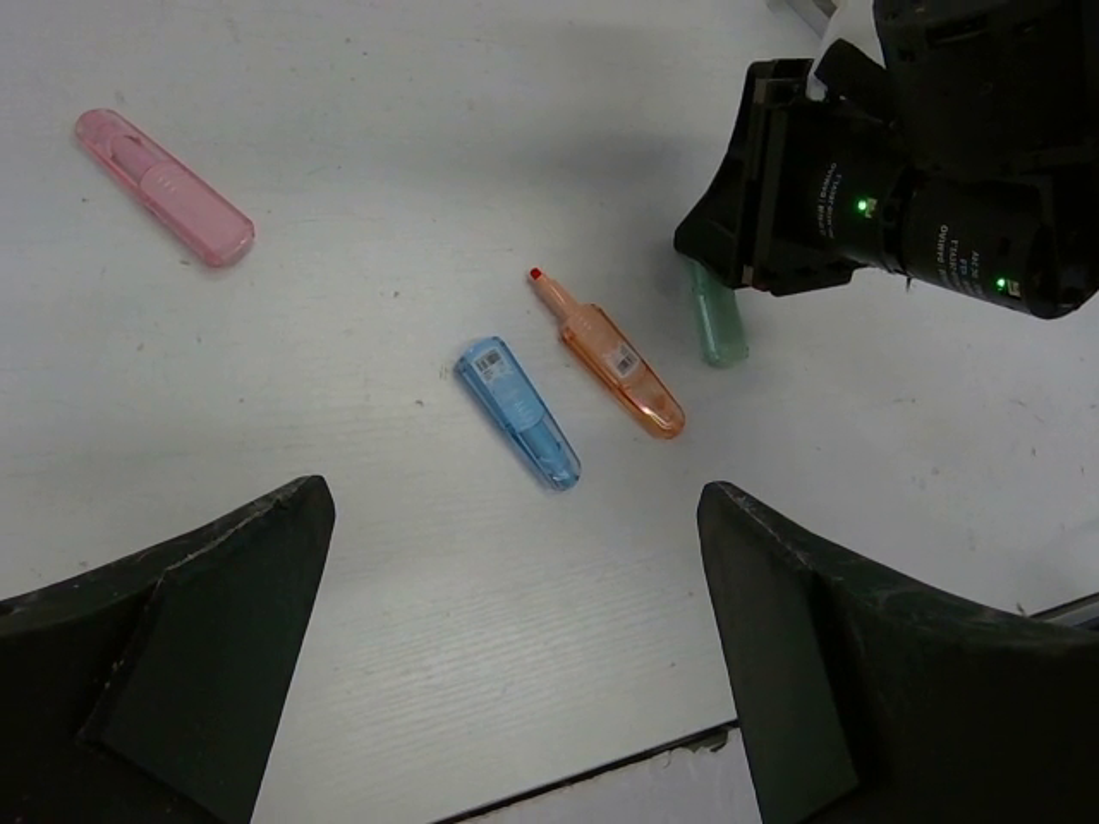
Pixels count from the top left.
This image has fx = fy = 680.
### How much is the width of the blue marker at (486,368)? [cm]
around 2.4 cm

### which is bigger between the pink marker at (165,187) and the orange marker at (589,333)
the orange marker

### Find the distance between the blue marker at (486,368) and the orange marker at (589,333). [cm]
around 6.0 cm

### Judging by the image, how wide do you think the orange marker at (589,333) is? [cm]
around 2.4 cm

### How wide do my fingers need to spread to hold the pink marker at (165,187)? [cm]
around 2.4 cm

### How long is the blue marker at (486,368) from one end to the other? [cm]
around 8.5 cm

